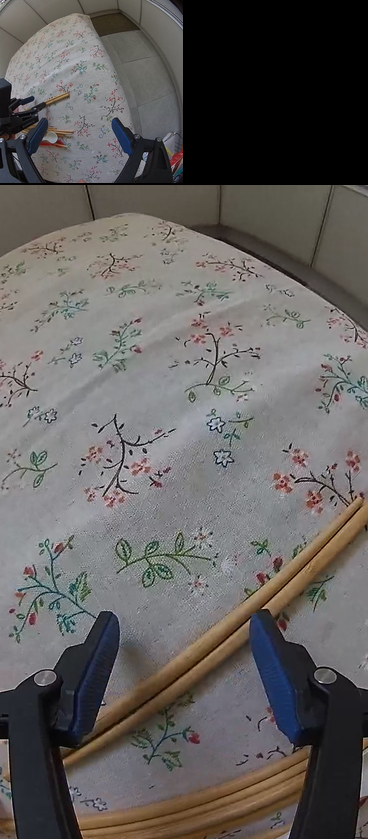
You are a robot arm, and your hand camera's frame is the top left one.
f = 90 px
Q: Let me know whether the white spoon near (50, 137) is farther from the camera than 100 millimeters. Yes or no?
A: yes
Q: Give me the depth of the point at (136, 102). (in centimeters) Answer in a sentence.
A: The z-distance from the camera to the point at (136, 102) is 48.3 centimeters.
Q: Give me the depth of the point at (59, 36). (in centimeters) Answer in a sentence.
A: The point at (59, 36) sits 30.5 centimeters from the camera.
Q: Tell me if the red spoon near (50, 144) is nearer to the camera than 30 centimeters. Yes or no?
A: yes
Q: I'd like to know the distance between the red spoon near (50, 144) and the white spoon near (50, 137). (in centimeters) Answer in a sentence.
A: Taking depth into account, the red spoon near (50, 144) and the white spoon near (50, 137) are 3.2 centimeters apart.
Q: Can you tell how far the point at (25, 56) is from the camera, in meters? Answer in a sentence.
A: The camera sees the point at (25, 56) at a depth of 0.347 meters.
